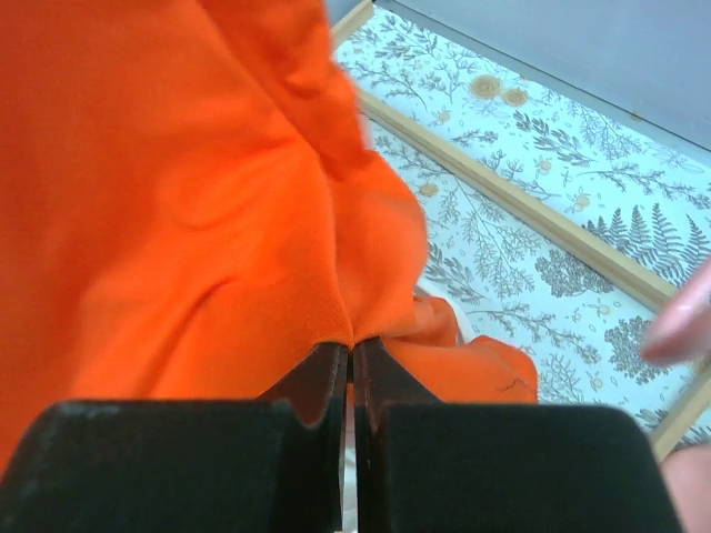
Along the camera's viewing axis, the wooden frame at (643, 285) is 15.6 in out.
